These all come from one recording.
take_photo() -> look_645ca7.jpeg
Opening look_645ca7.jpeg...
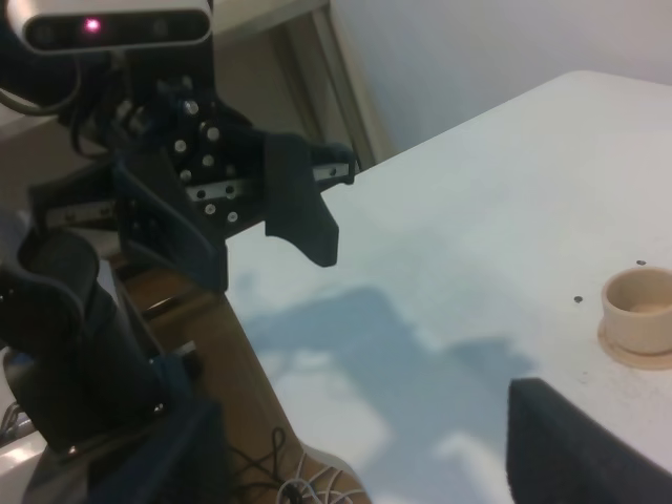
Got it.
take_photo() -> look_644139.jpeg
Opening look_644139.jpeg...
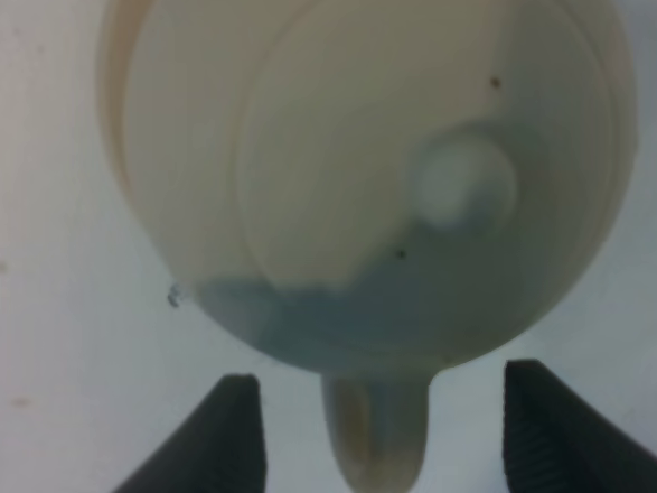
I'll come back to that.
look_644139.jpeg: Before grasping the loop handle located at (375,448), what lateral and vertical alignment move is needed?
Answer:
0.6cm right; 4.9cm down.
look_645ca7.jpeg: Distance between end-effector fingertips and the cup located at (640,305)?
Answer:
40.6cm.
